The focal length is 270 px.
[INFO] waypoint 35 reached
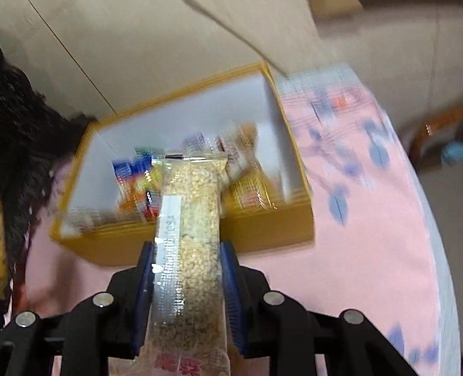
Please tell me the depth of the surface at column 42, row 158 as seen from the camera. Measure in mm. Approximately 516 mm.
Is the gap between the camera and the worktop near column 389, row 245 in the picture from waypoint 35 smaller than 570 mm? Yes.
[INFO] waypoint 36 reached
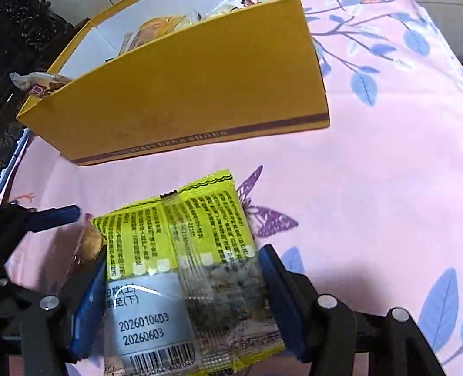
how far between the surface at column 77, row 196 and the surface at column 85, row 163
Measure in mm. Approximately 49 mm.
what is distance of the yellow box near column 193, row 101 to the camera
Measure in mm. Approximately 203 mm.
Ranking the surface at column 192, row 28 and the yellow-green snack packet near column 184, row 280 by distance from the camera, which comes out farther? The surface at column 192, row 28.
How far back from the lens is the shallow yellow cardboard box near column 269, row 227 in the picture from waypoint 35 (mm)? Approximately 266 mm.
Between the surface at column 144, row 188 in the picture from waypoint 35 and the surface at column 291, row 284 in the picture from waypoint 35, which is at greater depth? The surface at column 144, row 188 in the picture from waypoint 35.
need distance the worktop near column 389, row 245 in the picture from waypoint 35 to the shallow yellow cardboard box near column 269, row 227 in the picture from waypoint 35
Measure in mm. Approximately 162 mm.
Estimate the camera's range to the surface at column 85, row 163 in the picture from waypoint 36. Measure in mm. Approximately 322 mm.
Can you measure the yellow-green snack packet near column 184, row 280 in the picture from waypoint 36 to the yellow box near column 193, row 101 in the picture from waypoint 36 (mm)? Approximately 150 mm.
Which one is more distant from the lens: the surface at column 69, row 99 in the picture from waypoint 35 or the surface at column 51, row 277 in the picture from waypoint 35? The surface at column 69, row 99 in the picture from waypoint 35.
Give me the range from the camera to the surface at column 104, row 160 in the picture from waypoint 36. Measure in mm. Approximately 309 mm.
